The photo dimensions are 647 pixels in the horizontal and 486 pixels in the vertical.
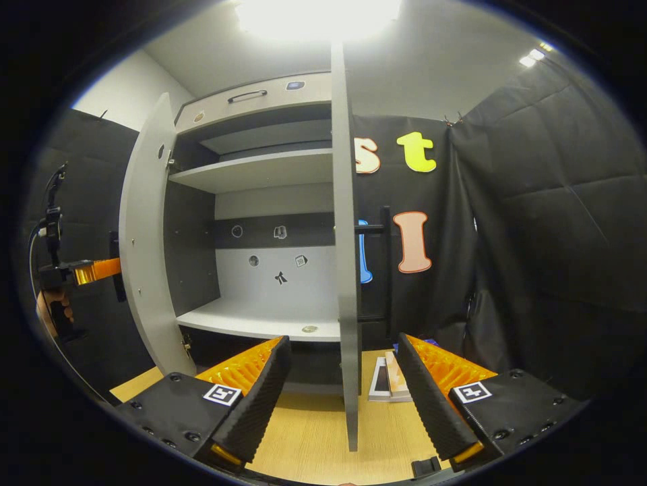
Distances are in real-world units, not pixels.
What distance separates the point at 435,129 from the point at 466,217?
0.631 meters

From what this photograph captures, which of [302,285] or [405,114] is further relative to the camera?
[405,114]

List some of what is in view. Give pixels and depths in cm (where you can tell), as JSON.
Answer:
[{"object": "handle", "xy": [247, 96], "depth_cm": 44.6}, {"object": "white shoe cabinet", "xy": [262, 175], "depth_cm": 57.8}, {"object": "wooden floor", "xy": [315, 419]}]

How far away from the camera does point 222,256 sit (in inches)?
30.54

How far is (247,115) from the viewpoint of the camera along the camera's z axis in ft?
1.521

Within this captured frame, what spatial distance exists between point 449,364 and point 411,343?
0.121ft

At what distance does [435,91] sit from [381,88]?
0.380 metres

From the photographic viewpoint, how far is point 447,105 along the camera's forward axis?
987 millimetres

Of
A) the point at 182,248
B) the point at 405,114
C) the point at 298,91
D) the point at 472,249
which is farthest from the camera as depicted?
the point at 405,114

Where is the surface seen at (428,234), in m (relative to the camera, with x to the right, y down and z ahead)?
(0.509, -0.049, 0.976)

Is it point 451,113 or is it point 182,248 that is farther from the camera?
point 451,113

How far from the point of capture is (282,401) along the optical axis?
508mm

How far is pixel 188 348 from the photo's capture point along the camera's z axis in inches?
19.10

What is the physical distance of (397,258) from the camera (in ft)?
3.252

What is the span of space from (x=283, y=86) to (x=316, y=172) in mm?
308

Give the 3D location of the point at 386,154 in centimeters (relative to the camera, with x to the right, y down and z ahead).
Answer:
(32.2, -53.0, 103.2)

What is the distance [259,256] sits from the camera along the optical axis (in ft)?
2.500

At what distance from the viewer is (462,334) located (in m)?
0.847
